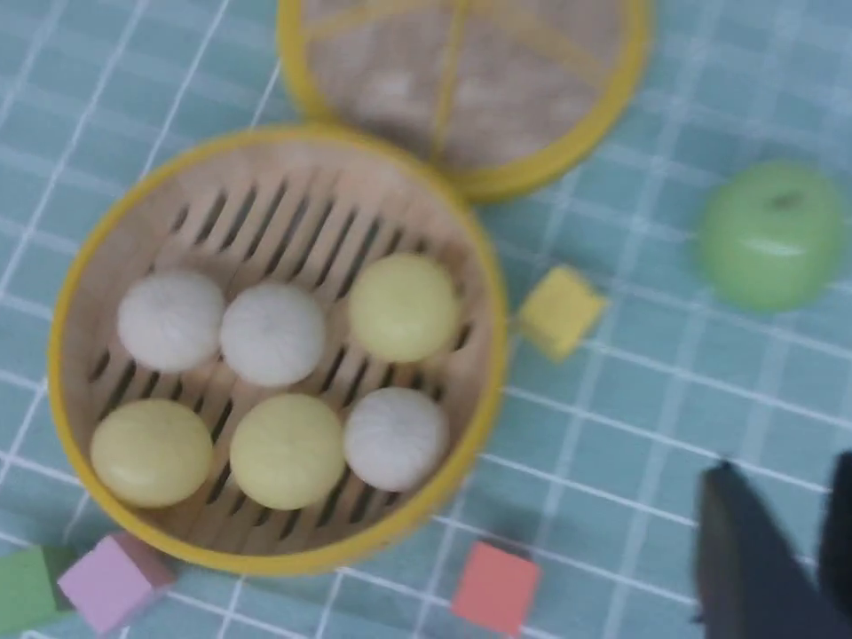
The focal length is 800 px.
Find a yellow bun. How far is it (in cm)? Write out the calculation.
Position in the image: (286, 446)
Opposite edges: (281, 395), (291, 508)
Apparent size = sqrt((291 - 281)^2 + (508 - 395)^2) = 113 px
Physical size ≈ 5.8 cm
Distance = focal length * physical size / apparent size = 800 * 5.8 / 113 = 41.1 cm
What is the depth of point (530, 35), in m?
0.503
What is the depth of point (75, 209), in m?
0.518
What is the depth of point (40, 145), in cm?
53.1
